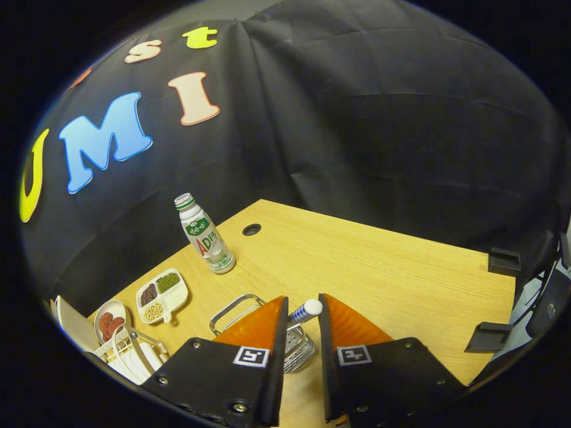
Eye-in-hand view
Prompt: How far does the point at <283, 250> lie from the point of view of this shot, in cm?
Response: The camera is 42.8 centimetres from the point at <283, 250>.

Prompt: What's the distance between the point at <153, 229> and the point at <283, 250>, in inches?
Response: roughly 19.5 inches

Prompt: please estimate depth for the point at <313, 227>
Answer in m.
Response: Its depth is about 0.481 metres.

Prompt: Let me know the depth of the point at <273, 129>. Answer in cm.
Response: Roughly 81.3 centimetres from the viewpoint.

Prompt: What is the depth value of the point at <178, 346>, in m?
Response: Somewhere near 0.224 metres.

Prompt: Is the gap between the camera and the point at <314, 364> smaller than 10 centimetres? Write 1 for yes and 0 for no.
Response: 0

